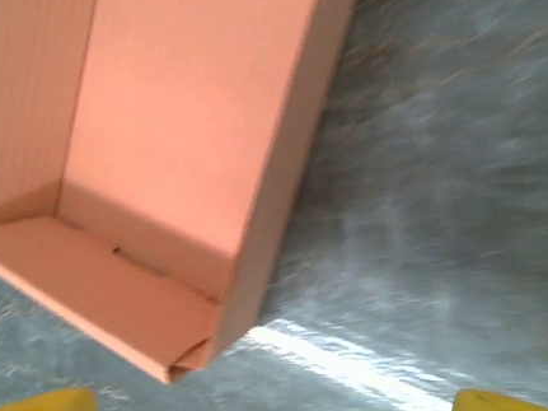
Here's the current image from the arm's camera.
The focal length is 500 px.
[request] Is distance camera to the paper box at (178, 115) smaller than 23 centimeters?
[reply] Yes
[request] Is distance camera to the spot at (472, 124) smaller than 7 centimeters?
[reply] No
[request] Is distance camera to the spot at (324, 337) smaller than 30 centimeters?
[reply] Yes
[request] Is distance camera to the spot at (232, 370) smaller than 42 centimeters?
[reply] Yes
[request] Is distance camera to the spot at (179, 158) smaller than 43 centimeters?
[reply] Yes
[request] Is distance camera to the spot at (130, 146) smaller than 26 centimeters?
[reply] Yes
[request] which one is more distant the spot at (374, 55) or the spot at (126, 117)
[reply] The spot at (126, 117)
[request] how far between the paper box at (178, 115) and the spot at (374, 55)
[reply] 7.0 centimeters
